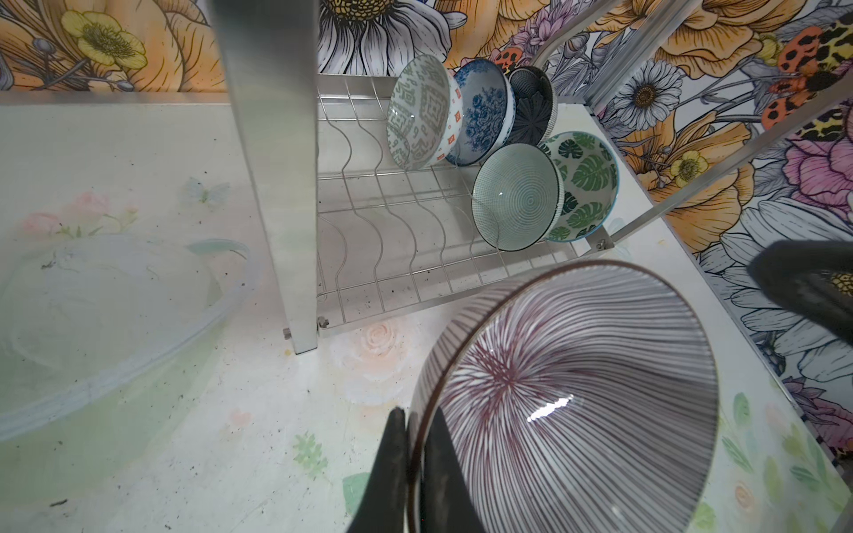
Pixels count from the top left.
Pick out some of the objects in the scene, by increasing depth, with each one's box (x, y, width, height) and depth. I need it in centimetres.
black patterned bowl: [408, 261, 310, 272]; 13.2 cm
clear plastic bowl: [0, 234, 259, 268]; 24.8 cm
metal dish rack: [212, 0, 641, 353]; 33.1 cm
light green bowl: [472, 143, 91, 108]; 35.2 cm
beige patterned bowl: [387, 55, 75, 116]; 36.0 cm
light green bowl: [539, 131, 80, 111]; 37.8 cm
blue floral bowl: [446, 59, 69, 107]; 40.4 cm
black patterned bowl: [507, 66, 51, 80]; 42.8 cm

